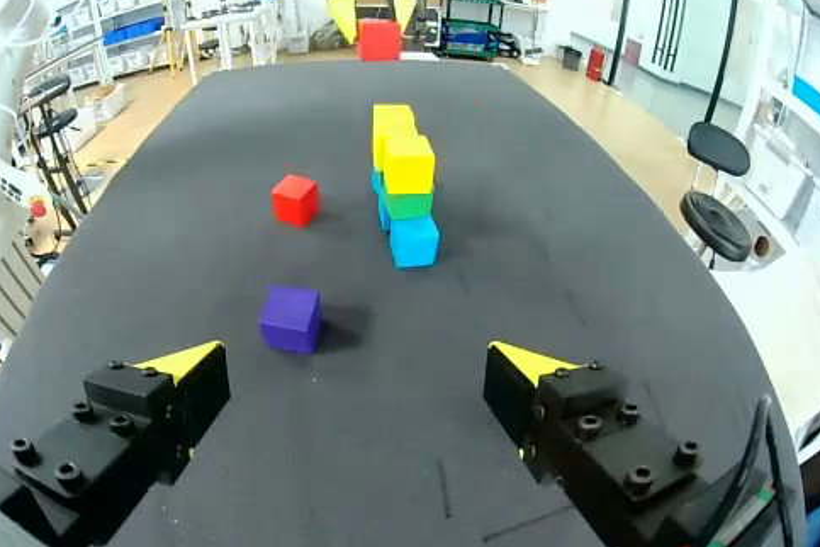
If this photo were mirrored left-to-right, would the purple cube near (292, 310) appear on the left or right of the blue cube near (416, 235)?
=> right
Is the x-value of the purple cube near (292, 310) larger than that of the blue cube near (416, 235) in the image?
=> no
